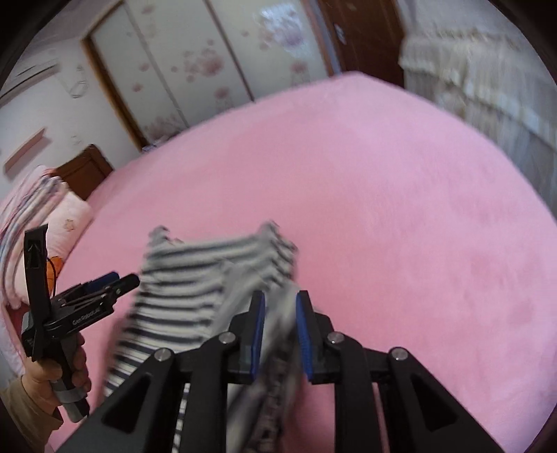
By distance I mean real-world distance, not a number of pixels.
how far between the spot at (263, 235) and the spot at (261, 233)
0.005 metres
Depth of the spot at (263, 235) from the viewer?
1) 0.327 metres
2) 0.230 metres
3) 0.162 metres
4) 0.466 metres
2)
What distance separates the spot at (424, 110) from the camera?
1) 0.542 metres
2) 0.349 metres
2)
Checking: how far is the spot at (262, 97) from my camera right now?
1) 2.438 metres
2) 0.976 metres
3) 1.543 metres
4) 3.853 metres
3)
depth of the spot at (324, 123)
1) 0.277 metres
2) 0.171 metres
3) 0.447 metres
3)
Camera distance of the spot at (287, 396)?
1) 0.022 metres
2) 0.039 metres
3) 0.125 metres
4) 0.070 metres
3)
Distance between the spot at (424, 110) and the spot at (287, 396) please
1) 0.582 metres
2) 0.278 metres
1)
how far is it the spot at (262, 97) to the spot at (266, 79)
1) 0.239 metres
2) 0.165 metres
2)
